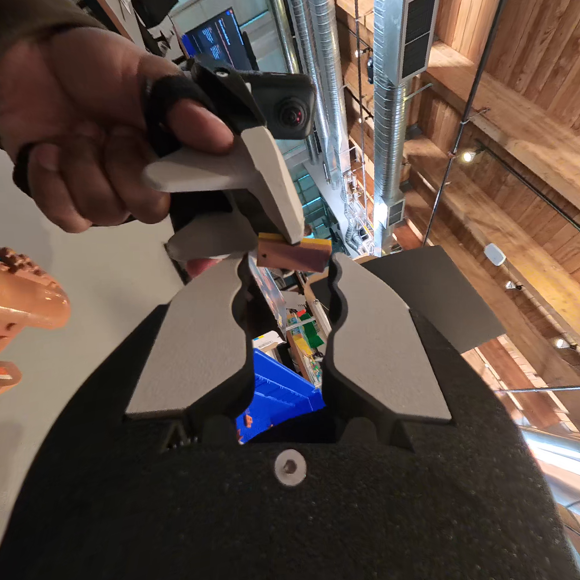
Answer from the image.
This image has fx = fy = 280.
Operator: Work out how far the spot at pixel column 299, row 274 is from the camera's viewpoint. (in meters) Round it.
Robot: roughly 4.36 meters
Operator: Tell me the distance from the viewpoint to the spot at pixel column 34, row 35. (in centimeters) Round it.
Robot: roughly 13 centimeters
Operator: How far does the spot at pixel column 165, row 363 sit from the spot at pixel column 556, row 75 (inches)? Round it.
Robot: roughly 133 inches
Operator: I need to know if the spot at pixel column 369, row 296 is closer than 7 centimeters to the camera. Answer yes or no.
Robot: no
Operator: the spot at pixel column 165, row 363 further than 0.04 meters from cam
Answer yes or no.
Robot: yes
